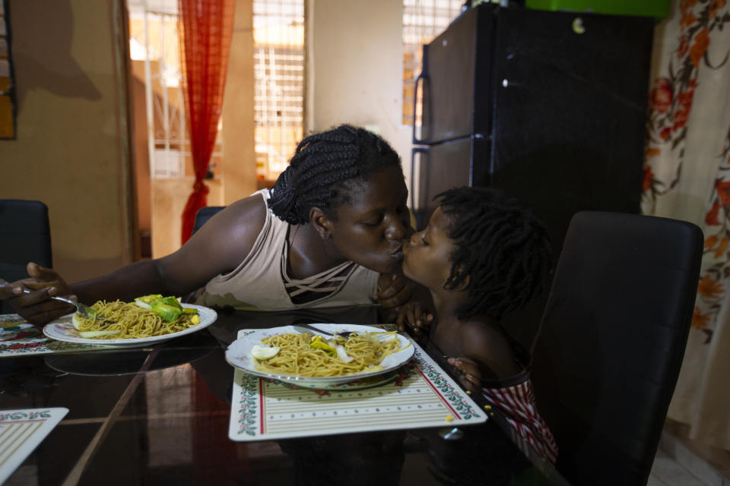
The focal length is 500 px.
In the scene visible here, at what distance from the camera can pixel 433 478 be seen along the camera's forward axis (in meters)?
0.55

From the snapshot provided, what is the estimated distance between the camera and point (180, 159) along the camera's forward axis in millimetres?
5613

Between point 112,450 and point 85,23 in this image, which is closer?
point 112,450

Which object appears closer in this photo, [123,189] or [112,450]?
[112,450]

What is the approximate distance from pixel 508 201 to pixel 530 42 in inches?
60.8

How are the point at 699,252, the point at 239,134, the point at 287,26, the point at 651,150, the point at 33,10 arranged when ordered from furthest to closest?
the point at 287,26 → the point at 239,134 → the point at 33,10 → the point at 651,150 → the point at 699,252

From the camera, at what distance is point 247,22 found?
514 cm

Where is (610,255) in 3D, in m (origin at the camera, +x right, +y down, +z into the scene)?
(0.51, 0.03, 1.04)

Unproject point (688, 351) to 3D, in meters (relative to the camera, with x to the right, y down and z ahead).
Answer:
(1.41, 0.47, 2.17)

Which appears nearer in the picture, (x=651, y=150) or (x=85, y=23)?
(x=651, y=150)

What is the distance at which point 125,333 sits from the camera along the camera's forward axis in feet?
3.33

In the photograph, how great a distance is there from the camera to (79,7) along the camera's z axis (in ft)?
10.3

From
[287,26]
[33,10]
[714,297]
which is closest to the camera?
[714,297]

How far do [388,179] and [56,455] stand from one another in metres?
0.95

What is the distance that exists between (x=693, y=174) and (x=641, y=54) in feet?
2.23

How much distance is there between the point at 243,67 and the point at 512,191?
12.3ft

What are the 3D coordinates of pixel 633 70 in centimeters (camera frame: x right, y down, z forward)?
(133, -86, 247)

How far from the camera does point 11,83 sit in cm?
307

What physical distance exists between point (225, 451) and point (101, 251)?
3.17m

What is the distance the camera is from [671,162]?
2.38m

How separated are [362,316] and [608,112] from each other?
187cm

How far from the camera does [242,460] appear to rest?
57 centimetres

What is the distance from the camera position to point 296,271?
1551 mm
